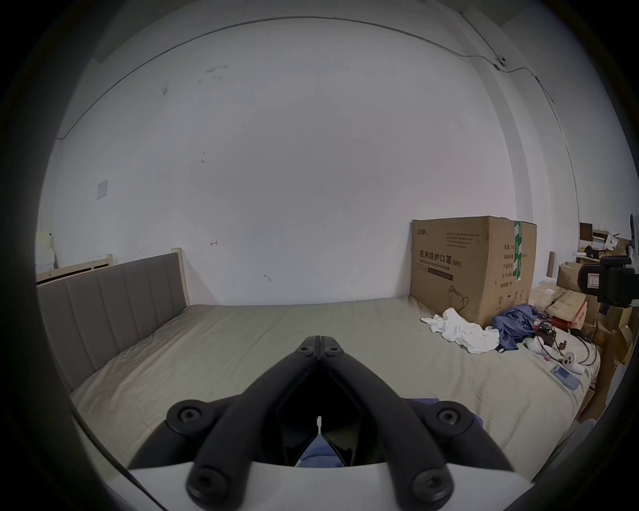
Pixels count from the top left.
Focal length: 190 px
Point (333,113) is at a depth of 1002 mm.
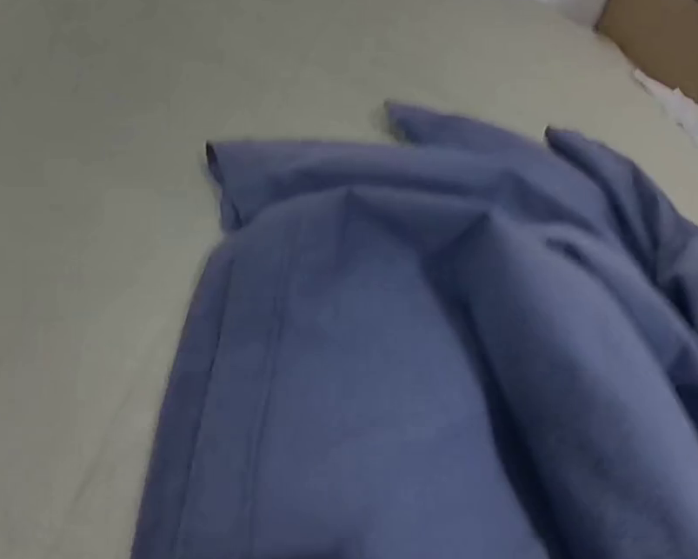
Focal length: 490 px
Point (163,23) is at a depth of 331 mm.
